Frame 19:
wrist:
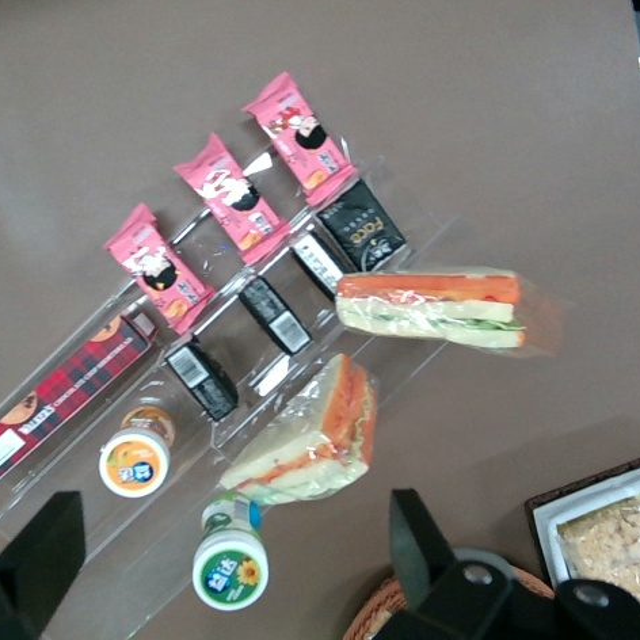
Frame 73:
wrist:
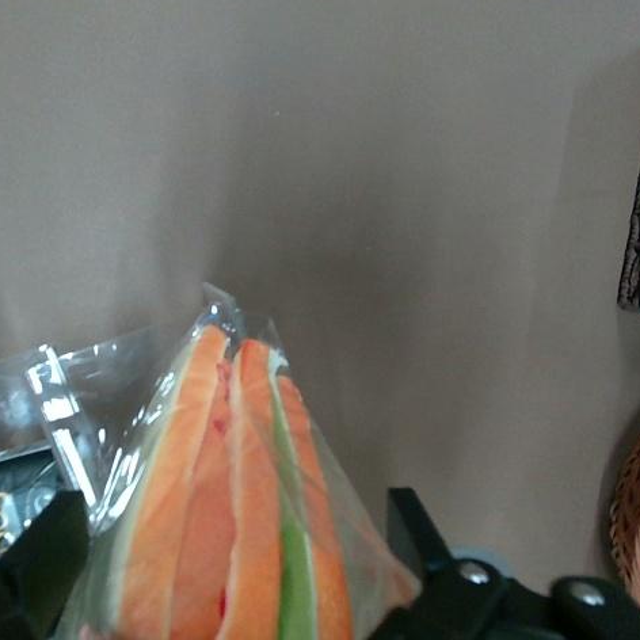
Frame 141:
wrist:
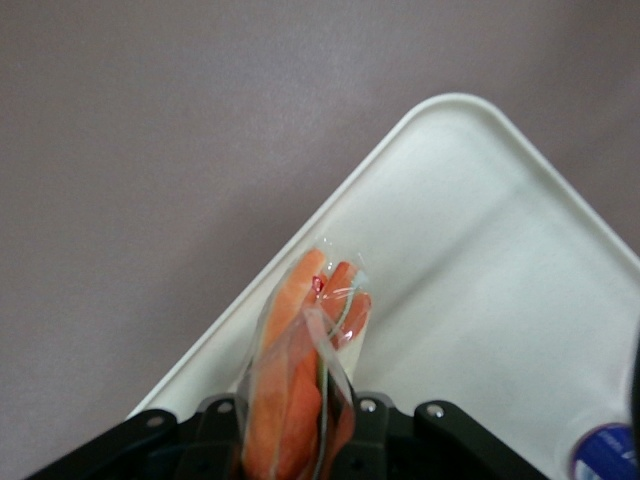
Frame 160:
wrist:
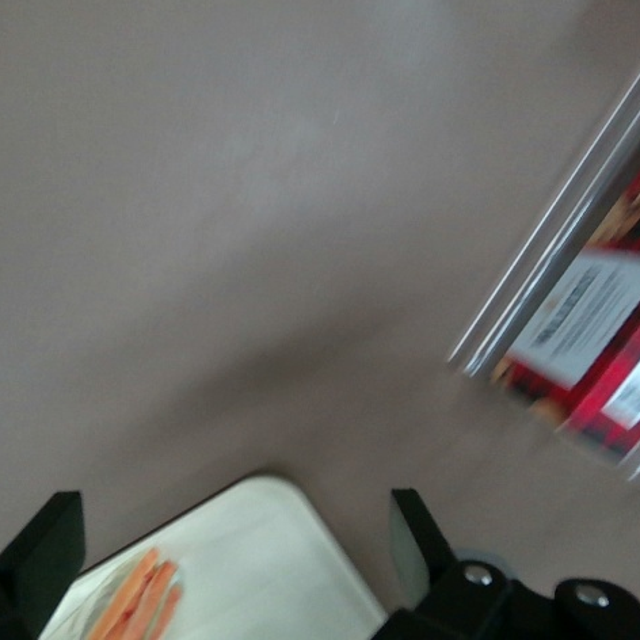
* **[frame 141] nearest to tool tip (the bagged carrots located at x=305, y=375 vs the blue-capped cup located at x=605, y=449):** The bagged carrots
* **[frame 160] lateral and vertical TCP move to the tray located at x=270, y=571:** Right: 0.6 cm, then down: 16.4 cm
